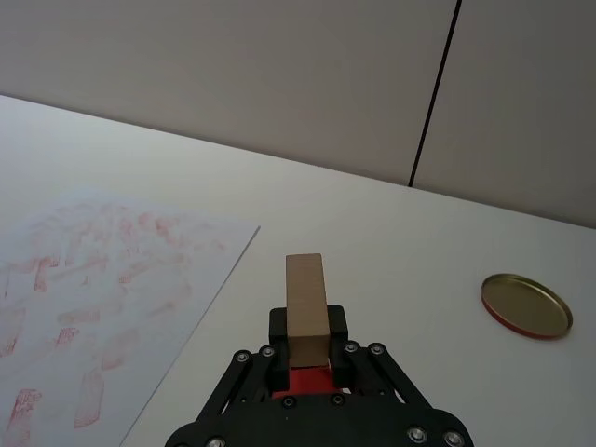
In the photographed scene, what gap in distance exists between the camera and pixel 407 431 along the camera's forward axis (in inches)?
3.81

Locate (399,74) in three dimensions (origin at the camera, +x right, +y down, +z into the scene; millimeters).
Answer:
(113, -170, 417)

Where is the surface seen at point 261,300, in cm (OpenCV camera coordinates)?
(-2.9, 5.8, 27.4)

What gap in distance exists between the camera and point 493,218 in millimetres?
397

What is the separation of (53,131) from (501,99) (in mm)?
547

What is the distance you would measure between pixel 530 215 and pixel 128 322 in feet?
1.376

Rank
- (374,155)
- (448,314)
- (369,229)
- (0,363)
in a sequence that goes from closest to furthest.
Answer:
(0,363)
(448,314)
(369,229)
(374,155)

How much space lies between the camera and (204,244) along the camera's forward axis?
0.316 meters

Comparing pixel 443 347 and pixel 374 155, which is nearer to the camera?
pixel 443 347

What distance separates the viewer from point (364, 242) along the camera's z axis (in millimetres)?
342

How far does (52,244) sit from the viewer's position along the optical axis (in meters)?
0.299

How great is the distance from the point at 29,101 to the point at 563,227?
74.9 centimetres

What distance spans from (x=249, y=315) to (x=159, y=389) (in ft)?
0.245

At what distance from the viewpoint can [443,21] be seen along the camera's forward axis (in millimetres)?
379

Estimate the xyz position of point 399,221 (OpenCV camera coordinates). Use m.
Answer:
(0.103, -0.002, 0.376)

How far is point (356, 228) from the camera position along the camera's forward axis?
1.176ft

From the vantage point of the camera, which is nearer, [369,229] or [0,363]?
[0,363]

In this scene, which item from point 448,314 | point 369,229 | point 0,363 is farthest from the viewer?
point 369,229

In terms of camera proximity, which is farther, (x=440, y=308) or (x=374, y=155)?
(x=374, y=155)

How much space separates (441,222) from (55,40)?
1.881ft

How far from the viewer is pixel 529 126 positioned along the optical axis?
1.311ft

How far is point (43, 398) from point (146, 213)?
0.579 ft

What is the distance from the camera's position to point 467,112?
0.414 metres
